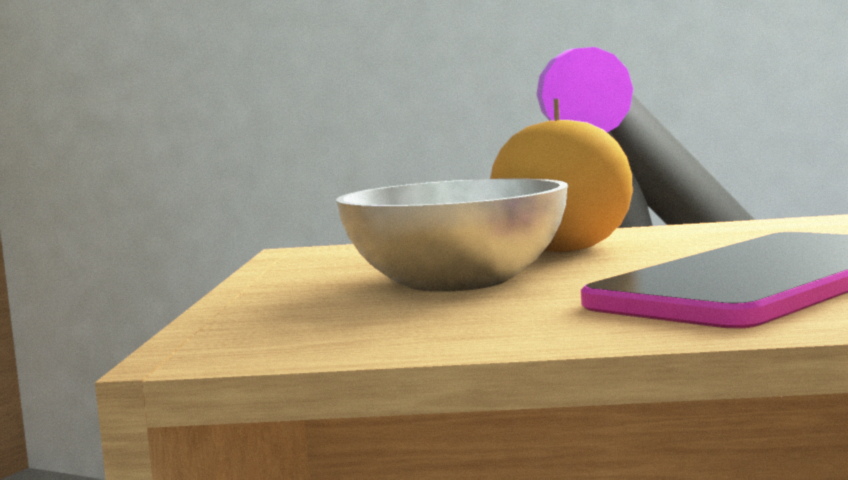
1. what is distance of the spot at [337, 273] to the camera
~51.2 centimeters
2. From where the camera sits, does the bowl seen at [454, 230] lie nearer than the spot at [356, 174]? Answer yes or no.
yes
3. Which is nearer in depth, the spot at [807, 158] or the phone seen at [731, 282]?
the phone seen at [731, 282]
